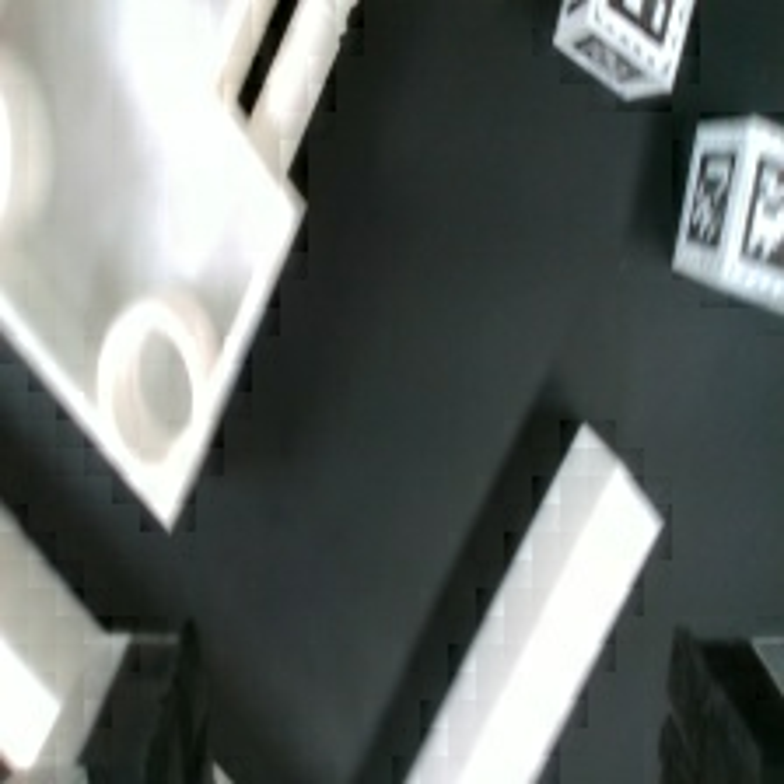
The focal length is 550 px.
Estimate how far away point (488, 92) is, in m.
0.20
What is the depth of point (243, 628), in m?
0.22
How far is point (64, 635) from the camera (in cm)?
19.9
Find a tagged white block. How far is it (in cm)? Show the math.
Pixel: (635, 47)
Edge pixels: (561, 50), (680, 50)
Size in the image = 680 - 561 = 119 px
Physical size ≈ 3.9 cm
Distance = focal length * physical size / size in the image = 550 * 3.9 / 119 = 18.0 cm
